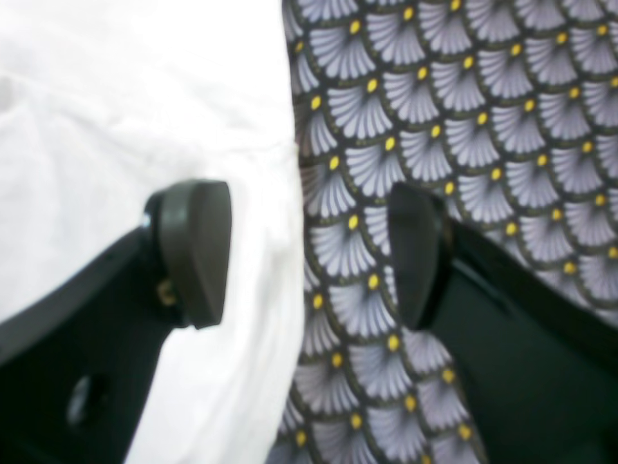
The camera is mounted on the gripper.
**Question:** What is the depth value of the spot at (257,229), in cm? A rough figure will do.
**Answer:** About 16 centimetres.

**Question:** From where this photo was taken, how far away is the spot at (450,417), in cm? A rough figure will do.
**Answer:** I'd say 17 centimetres.

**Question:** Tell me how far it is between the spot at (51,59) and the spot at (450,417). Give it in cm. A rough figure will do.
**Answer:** Estimated: 24 centimetres.

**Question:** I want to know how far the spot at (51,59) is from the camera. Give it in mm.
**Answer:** It's about 146 millimetres away.

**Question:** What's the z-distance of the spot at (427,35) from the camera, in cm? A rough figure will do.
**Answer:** The depth is 17 centimetres.

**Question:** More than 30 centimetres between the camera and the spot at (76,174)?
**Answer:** no

